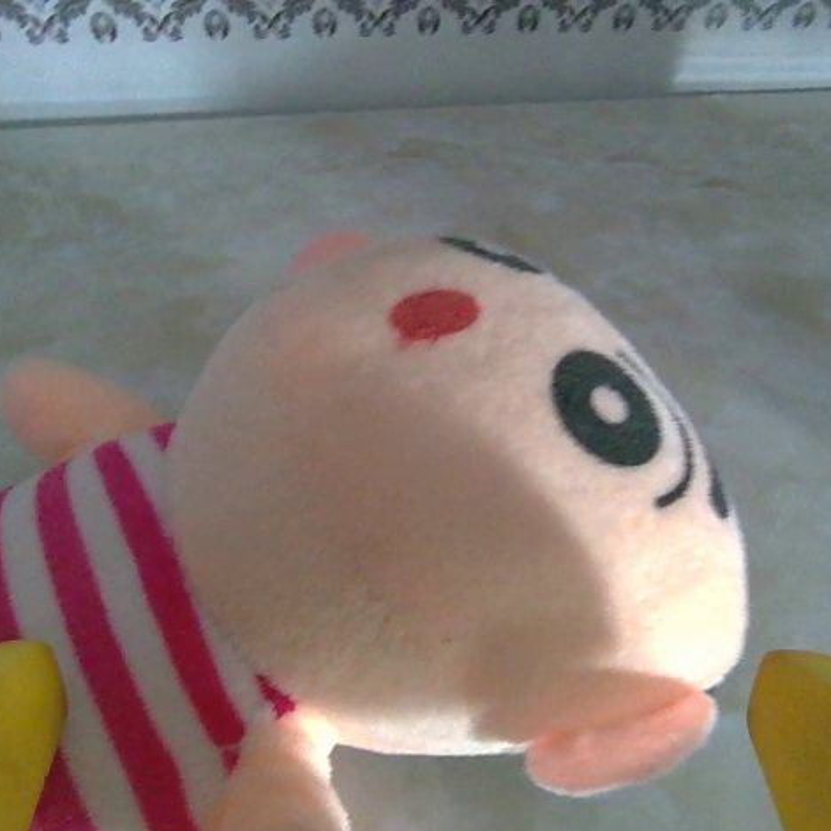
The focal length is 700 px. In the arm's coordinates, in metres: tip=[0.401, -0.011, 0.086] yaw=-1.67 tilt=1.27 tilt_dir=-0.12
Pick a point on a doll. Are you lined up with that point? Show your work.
Doll: pixel (429, 477)
Where the gripper would land if lowered vertically: (399, 728)
Offset right in the image ≈ 0.003 m
Offset up in the image ≈ 0.026 m
Image right, in the arm's axes = (cos(yaw), sin(yaw)) = (cos(-1.67), sin(-1.67)) = (-0.099, -0.995)
Image up, in the arm's axes = (-sin(yaw), cos(yaw)) = (0.995, -0.099)
Move = offset right × image right + offset up × image up = 0.003 × (-0.099, -0.995) + 0.026 × (0.995, -0.099) = (0.026, -0.006) m
Target = tip + move = (0.401, -0.011) + (0.026, -0.006) = (0.427, -0.017) m
Length of the move = √(0.026² + (-0.006)²) = 0.027 m
Lined up (within 0.02 m)? 0.027 ≥ 0.02, so no
